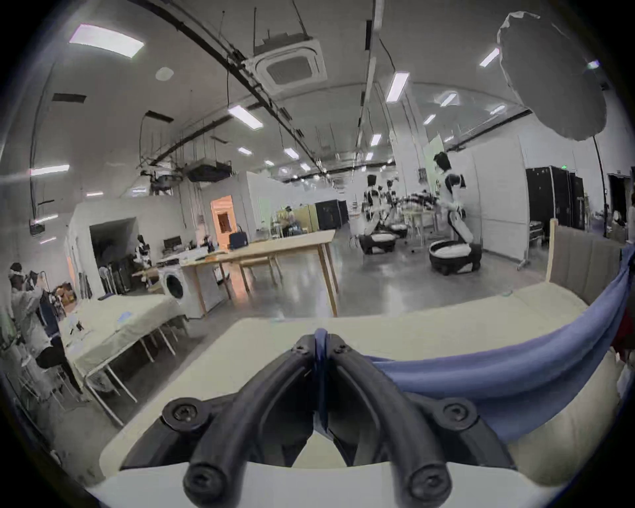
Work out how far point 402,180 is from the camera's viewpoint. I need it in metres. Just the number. 5.028
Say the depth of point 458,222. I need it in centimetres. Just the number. 192.4
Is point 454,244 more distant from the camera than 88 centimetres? yep
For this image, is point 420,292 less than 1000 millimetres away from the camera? nope
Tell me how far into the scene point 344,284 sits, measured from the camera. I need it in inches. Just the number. 98.5
